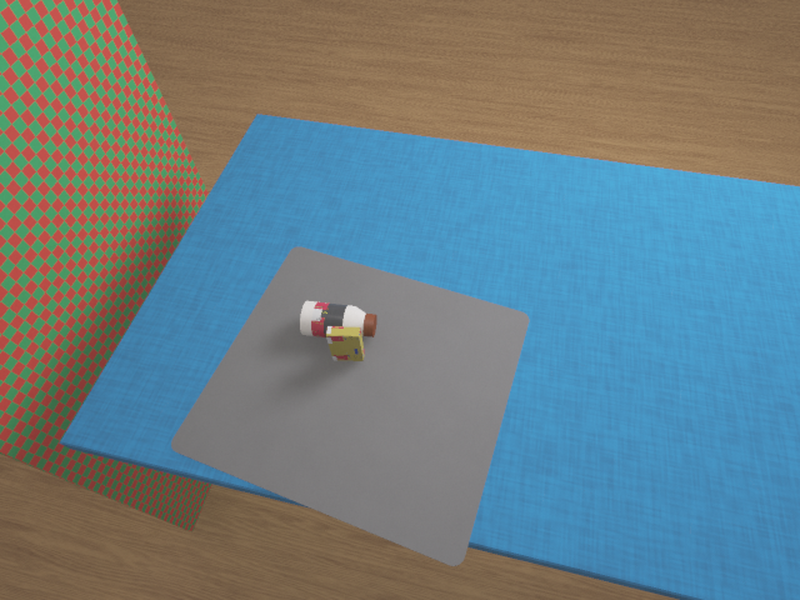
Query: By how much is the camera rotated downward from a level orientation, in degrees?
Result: 57
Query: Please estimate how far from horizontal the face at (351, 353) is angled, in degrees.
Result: 90
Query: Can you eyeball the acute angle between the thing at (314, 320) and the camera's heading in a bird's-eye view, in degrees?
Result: 80
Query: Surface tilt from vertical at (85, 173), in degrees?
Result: 0
